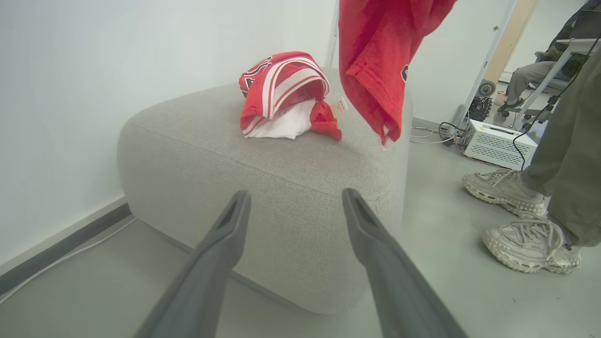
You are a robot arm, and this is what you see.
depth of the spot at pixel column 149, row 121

403 millimetres

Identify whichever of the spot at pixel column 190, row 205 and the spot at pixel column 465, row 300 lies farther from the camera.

The spot at pixel column 465, row 300

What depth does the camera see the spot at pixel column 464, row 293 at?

546 millimetres

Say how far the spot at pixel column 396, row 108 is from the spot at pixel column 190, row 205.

342 millimetres

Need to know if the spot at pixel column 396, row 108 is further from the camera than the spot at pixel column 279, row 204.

No

